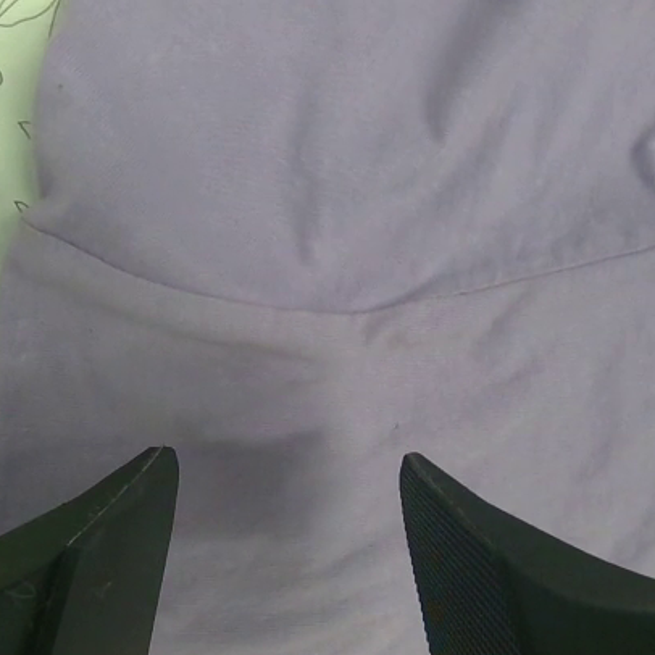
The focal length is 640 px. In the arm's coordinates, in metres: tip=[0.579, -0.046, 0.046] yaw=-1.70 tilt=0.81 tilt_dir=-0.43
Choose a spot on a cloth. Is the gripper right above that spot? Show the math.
Cloth: at (342, 233)
Where the gripper would land: (255, 442)
Error right in the picture: about 0.024 m
Error up in the picture: about 0.058 m
Picture right, in the arm's axes = (cos(yaw), sin(yaw)) = (cos(-1.70), sin(-1.70)) = (-0.129, -0.992)
Picture up, in the arm's axes = (-sin(yaw), cos(yaw)) = (0.992, -0.129)
Move = error right * picture right + error up * picture up = 0.024 * (-0.129, -0.992) + 0.058 * (0.992, -0.129) = (0.054, -0.031) m
New position = tip + move = (0.579, -0.046) + (0.054, -0.031) = (0.633, -0.077) m
Length of the move = sqrt(0.054^2 + (-0.031)^2) = 0.062 m
Lined up (within 0.02 m)? 0.062 >= 0.02, so no
